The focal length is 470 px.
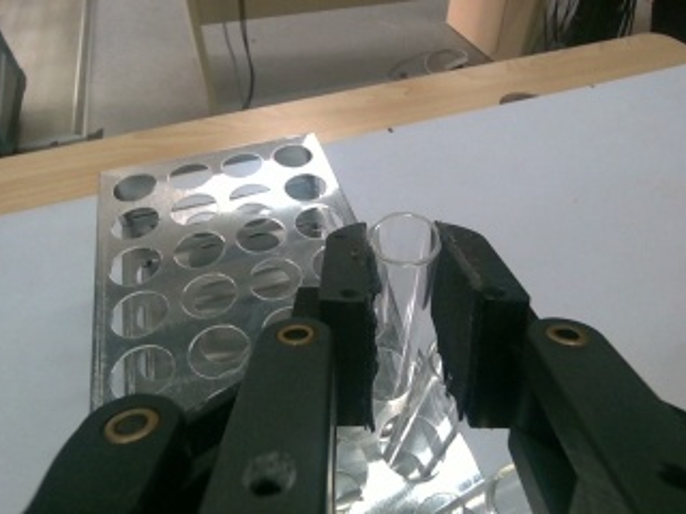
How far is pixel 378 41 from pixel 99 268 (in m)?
2.062

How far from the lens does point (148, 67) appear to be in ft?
6.184

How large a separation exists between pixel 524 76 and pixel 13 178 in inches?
18.14

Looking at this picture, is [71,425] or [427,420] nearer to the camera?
[427,420]

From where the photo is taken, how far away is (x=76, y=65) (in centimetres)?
189.2

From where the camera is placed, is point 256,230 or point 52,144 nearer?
point 256,230

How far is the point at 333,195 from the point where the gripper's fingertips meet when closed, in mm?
95

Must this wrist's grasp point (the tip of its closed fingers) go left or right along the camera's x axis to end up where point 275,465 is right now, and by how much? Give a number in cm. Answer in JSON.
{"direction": "left", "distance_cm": 2.0}

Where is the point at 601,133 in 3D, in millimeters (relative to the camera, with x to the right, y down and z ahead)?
(203, -97, 360)

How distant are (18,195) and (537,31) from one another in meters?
1.746

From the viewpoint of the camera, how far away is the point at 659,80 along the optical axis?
0.416 metres

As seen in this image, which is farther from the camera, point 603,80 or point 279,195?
point 603,80

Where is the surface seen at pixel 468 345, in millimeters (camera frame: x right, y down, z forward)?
(23, 16, 83)

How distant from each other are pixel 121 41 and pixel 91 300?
2.205 meters

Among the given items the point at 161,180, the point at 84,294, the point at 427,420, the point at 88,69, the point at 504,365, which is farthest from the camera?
the point at 88,69

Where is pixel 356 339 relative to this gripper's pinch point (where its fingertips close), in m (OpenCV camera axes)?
(-0.010, 0.013, -0.029)

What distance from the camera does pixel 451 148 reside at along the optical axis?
345 millimetres

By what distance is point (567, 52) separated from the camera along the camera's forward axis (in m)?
0.495

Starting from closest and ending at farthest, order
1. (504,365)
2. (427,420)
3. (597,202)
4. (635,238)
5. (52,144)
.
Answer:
1. (504,365)
2. (427,420)
3. (635,238)
4. (597,202)
5. (52,144)

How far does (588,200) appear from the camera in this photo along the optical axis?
1.010ft

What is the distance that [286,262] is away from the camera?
0.174 metres

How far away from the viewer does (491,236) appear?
0.285 metres

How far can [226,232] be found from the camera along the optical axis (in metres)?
0.185

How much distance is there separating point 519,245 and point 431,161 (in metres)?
0.093

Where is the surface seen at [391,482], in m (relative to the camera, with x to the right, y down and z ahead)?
(0.011, 0.051, 0.104)

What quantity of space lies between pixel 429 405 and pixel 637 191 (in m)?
0.276

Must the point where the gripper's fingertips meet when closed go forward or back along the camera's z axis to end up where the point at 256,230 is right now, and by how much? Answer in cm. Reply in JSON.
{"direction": "forward", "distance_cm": 7.5}
